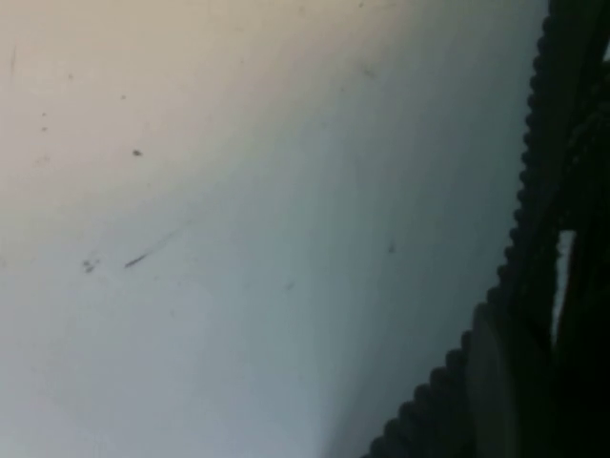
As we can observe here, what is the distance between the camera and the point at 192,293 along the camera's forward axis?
15.3 cm

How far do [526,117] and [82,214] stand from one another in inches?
4.70

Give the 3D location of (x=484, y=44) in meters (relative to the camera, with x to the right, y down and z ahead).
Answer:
(0.049, -0.050, 0.152)

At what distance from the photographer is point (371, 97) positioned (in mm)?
150

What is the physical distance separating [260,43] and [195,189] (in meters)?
0.040

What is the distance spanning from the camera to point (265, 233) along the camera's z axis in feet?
0.500

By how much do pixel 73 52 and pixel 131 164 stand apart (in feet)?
0.096

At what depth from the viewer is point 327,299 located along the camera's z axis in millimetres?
157

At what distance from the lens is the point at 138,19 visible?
5.52 inches

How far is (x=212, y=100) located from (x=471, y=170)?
7.2cm

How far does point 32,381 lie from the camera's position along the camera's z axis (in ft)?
0.496

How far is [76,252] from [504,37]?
0.124 metres

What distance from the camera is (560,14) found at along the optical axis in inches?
5.97

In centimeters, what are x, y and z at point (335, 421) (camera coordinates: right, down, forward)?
(1.1, 5.3, 16.3)

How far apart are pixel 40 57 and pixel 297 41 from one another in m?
0.062

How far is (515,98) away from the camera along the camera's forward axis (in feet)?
0.509

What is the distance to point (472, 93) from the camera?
0.503ft

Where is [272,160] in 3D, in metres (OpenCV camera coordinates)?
(-0.006, -0.019, 0.150)
